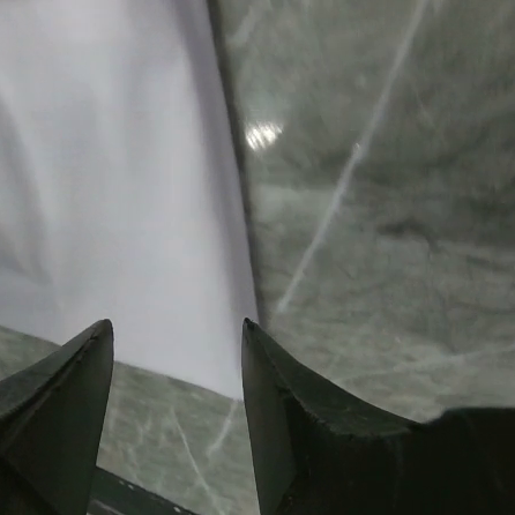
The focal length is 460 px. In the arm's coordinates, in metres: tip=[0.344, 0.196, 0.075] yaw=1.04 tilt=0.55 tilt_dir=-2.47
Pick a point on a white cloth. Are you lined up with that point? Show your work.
White cloth: pixel (50, 135)
Going straight down, the gripper lands at: (254, 236)
Gap right in the image ≈ -0.089 m
Gap up in the image ≈ 0.033 m
Image right, in the arm's axes = (cos(yaw), sin(yaw)) = (cos(1.04), sin(1.04)) = (0.506, 0.862)
Image up, in the arm's axes = (-sin(yaw), cos(yaw)) = (-0.862, 0.506)
Move = gap right × image right + gap up × image up = -0.089 × (0.506, 0.862) + 0.033 × (-0.862, 0.506) = (-0.073, -0.060) m
Target = tip + move = (0.344, 0.196) + (-0.073, -0.060) = (0.271, 0.136) m
Distance to move = √((-0.073)² + (-0.060)²) = 0.094 m
Lined up (within 0.02 m)? 0.094 ≥ 0.02, so no
